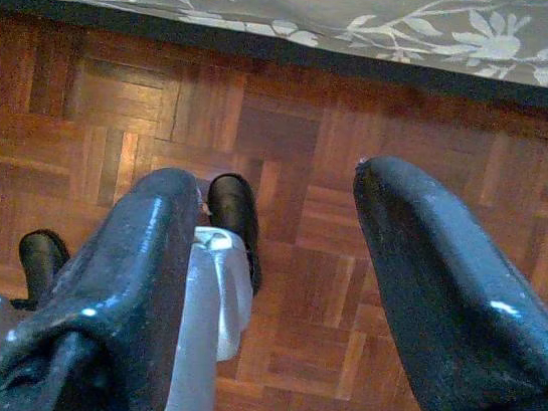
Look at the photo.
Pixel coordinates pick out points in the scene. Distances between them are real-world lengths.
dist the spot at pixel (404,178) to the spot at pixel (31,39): 72.5 cm.
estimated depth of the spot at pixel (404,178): 8.0 cm.
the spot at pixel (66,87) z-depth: 63.9 cm.
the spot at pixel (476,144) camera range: 66.4 cm.
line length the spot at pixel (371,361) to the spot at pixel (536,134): 47.7 cm.
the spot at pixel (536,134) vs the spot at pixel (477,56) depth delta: 21.3 cm.
